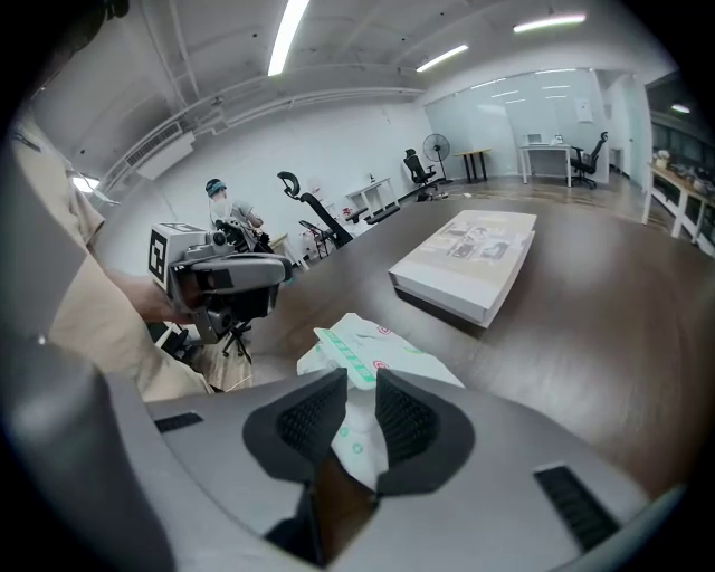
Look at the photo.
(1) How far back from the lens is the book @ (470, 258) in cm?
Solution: Around 22.4 centimeters
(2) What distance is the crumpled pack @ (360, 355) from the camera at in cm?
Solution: Around 16.1 centimeters
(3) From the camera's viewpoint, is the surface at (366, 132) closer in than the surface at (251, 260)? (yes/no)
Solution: No
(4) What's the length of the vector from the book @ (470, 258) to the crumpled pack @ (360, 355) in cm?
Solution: Around 20.7 centimeters
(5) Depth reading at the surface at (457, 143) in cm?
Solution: Around 329.8 centimeters
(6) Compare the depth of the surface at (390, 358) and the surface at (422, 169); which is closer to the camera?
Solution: The surface at (390, 358)
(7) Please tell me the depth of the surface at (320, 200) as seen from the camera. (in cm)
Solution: Around 303.3 centimeters
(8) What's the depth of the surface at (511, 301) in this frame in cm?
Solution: Around 18.1 centimeters
